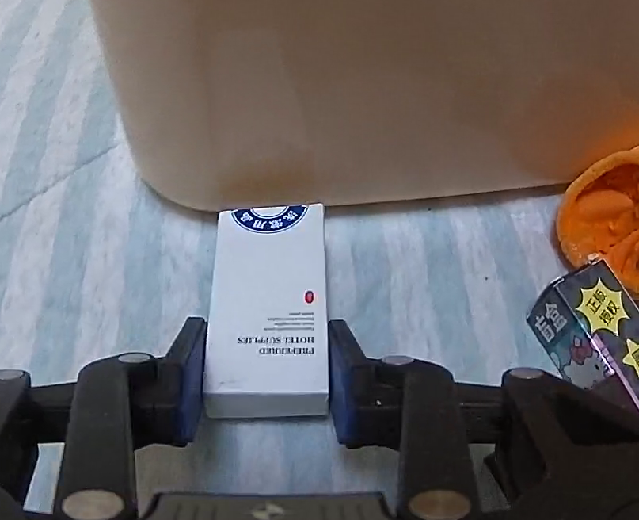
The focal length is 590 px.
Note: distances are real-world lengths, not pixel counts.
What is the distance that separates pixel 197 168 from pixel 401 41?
2.79 inches

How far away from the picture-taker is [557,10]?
5.29 inches

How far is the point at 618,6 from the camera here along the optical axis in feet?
0.446

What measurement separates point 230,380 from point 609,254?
0.139 metres

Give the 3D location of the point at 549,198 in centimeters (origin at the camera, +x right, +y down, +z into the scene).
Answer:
(8.8, -2.2, 21.4)

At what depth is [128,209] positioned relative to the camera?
0.625 feet

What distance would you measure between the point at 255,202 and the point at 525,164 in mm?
92

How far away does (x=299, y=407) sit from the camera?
0.139 meters

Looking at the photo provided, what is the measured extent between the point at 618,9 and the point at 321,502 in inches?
5.66

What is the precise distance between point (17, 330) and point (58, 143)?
0.254 feet

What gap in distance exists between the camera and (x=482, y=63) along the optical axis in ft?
0.483

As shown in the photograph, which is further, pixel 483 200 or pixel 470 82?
pixel 483 200

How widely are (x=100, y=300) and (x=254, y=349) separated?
6.0cm

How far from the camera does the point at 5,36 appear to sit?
0.232 meters

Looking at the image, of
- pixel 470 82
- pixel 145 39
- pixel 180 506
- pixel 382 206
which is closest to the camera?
pixel 180 506

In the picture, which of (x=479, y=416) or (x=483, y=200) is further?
(x=483, y=200)

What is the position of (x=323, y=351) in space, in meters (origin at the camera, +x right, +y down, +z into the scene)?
(0.001, 0.022, 0.139)

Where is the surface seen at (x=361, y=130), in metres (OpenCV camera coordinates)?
(0.012, -0.036, 0.163)

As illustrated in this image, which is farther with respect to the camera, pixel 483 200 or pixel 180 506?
pixel 483 200

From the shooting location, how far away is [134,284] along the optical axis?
175 mm

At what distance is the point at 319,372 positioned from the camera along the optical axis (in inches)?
5.35

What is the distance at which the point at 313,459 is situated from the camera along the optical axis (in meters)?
0.152

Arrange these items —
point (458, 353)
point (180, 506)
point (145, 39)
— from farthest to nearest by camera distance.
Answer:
point (458, 353) → point (145, 39) → point (180, 506)
